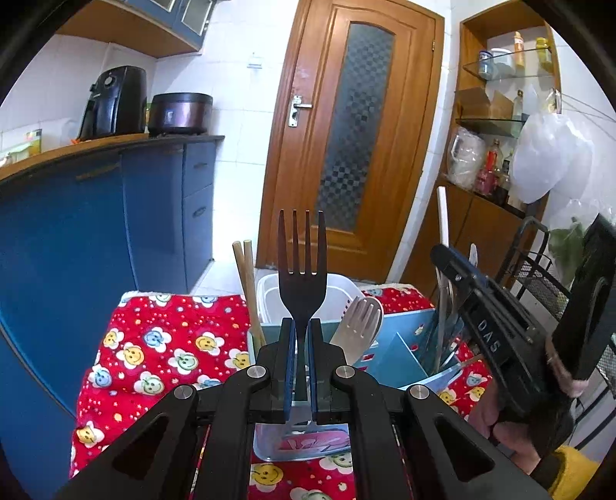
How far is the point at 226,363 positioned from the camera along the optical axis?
0.264m

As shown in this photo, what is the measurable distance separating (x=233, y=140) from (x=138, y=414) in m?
1.283

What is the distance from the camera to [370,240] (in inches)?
55.65

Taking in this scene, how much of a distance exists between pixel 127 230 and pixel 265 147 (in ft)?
2.828

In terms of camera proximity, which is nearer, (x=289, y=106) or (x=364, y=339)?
(x=364, y=339)

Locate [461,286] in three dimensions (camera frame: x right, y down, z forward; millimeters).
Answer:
(112, 16, 141)

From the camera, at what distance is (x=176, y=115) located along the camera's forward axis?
0.777 meters

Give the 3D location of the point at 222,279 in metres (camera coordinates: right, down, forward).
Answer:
(-0.476, 0.090, 1.338)

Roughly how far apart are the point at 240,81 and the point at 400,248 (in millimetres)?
1375

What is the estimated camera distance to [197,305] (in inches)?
12.94

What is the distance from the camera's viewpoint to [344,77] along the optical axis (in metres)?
0.958

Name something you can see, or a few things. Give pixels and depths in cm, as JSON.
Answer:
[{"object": "black fork", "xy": [303, 292], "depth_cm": 12.8}, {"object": "blue organizer", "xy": [404, 357], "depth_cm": 18.2}]

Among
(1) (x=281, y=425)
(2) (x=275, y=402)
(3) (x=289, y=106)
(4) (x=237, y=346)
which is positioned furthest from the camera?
(3) (x=289, y=106)

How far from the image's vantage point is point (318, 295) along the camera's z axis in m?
0.127

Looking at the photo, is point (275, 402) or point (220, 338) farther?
point (220, 338)

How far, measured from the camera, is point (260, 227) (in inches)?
54.00

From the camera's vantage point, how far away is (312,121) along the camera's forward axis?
1084 millimetres

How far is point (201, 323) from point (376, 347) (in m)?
0.238
